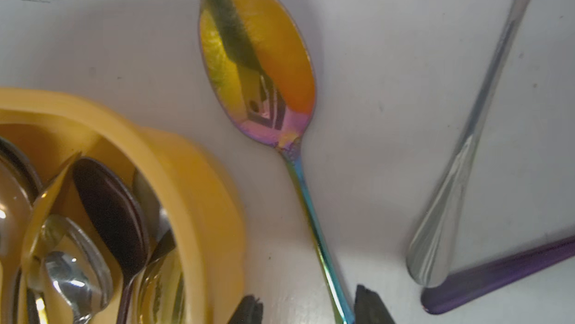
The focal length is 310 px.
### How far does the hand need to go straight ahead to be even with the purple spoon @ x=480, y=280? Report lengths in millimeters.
26 millimeters

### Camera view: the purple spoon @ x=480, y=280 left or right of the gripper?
Right

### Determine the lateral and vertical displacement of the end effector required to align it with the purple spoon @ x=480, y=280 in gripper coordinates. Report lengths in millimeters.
Right: 76 millimeters, down: 21 millimeters

